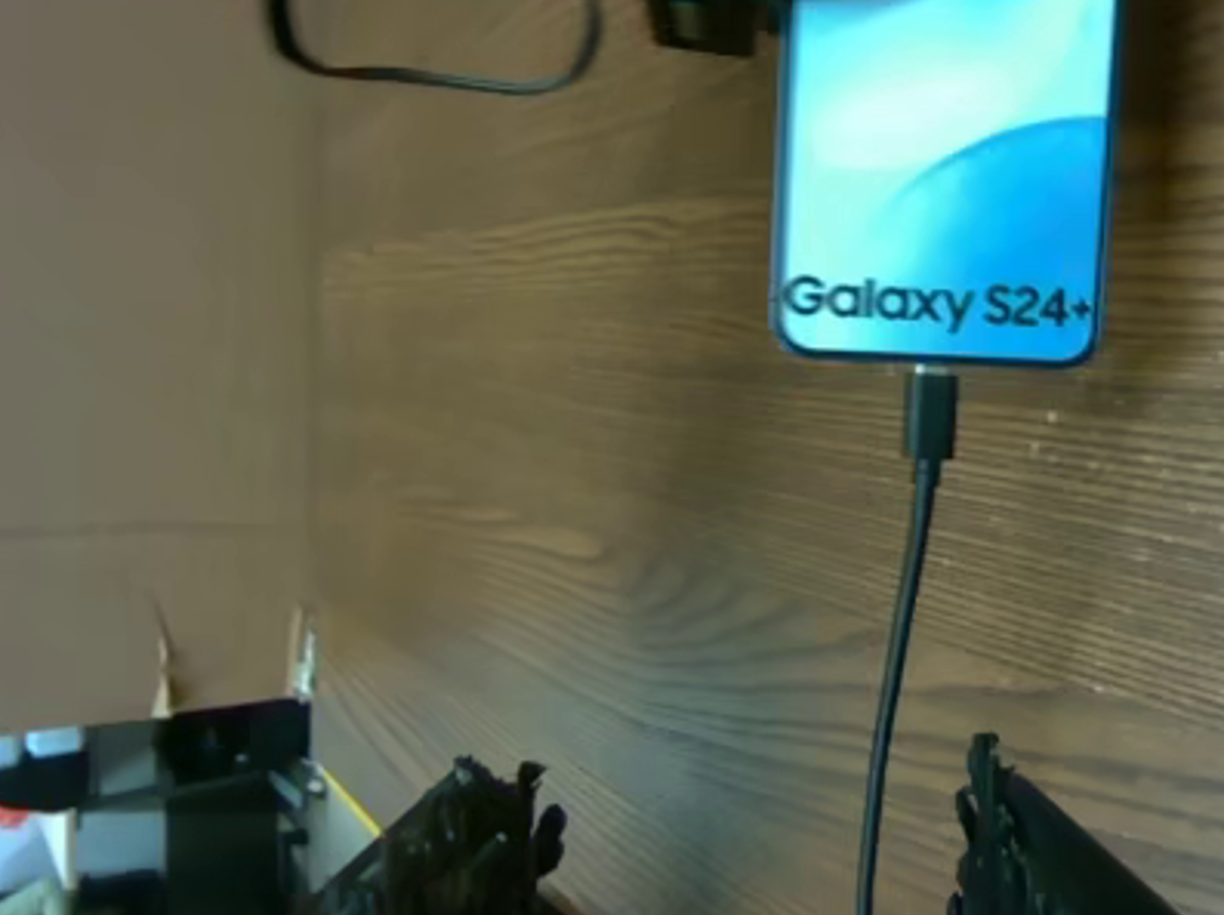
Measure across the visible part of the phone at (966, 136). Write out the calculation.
Physical size: about 7.2 cm
Edge pixels: (780, 127), (1107, 143)
Size in the image = sqrt((1107 - 780)^2 + (143 - 127)^2) = 327 px
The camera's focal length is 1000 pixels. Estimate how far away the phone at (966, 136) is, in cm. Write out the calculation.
Distance = focal length * physical size / size in the image = 1000 * 7.2 / 327 = 22.0 cm
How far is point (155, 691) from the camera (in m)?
0.79
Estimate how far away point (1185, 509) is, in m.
0.27
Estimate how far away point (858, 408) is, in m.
0.36
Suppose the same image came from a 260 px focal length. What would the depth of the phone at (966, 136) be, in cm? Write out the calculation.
Distance = focal length * physical size / size in the image = 260 * 7.2 / 327 = 5.7 cm
